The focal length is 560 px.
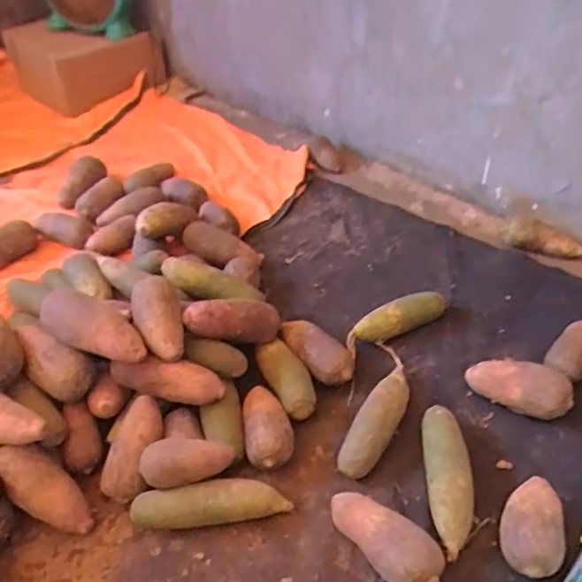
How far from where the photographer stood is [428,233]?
1176 mm

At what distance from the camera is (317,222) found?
120.1cm

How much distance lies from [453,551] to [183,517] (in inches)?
13.45

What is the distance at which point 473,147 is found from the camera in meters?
1.138

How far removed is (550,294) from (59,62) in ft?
3.419

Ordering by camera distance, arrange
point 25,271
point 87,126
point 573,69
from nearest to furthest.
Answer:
1. point 573,69
2. point 25,271
3. point 87,126

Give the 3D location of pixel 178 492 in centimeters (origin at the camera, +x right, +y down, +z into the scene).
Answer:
(-14.6, 26.0, 72.6)

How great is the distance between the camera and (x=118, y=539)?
741 millimetres

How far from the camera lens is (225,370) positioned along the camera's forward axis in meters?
0.853

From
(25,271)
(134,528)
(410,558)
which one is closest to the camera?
(410,558)

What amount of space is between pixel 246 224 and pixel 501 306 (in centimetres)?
56.5

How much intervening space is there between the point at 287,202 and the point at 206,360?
502 mm

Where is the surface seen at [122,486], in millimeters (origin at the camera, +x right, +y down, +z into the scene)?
(-225, 260, 749)

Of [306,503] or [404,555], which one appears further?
[306,503]

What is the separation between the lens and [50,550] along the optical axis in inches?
28.72

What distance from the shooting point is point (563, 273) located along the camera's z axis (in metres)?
1.051

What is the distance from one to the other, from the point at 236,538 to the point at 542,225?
786 millimetres

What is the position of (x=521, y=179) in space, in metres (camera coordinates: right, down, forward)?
(0.459, -0.221, 1.117)

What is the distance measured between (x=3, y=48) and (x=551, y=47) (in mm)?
1010

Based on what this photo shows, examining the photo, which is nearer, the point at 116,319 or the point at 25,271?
the point at 116,319

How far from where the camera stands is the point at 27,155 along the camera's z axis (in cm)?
120.5

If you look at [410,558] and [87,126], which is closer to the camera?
[410,558]

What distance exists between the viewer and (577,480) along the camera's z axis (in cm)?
77.9
